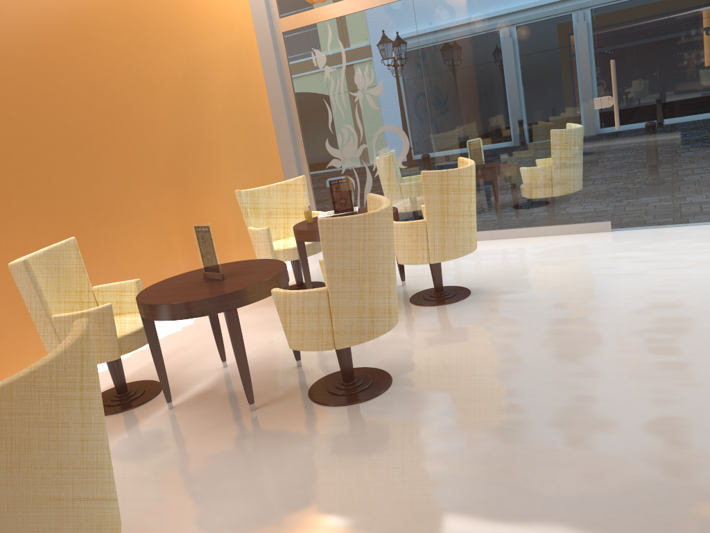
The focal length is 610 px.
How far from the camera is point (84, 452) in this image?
161cm

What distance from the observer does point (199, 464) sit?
2884 millimetres

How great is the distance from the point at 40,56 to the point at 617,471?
4556 millimetres

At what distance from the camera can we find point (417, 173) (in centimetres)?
654

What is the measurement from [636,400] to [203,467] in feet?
6.55

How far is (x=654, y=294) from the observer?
4013mm

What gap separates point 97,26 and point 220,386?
3.16m

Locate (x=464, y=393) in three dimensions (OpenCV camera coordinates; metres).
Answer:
(0.55, 0.64, 3.12)

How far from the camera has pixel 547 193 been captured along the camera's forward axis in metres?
6.01

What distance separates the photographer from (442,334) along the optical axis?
3987mm

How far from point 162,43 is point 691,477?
5.27 metres

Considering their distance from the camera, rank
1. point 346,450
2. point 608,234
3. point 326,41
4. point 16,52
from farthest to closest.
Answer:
1. point 326,41
2. point 608,234
3. point 16,52
4. point 346,450

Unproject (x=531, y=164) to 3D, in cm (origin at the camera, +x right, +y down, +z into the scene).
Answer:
(172, -100, 599)

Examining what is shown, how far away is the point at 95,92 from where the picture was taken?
489 centimetres

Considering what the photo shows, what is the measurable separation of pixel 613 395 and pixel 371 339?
116 centimetres

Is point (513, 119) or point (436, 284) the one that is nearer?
point (436, 284)

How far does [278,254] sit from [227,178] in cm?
135

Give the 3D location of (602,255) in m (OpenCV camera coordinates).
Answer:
(2.06, -0.10, 5.12)

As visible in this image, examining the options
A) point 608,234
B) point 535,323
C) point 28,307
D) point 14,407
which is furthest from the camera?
point 608,234

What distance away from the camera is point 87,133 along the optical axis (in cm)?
481

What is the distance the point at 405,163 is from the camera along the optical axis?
6566 mm

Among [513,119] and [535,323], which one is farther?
[513,119]

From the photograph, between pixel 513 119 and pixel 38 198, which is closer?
pixel 38 198
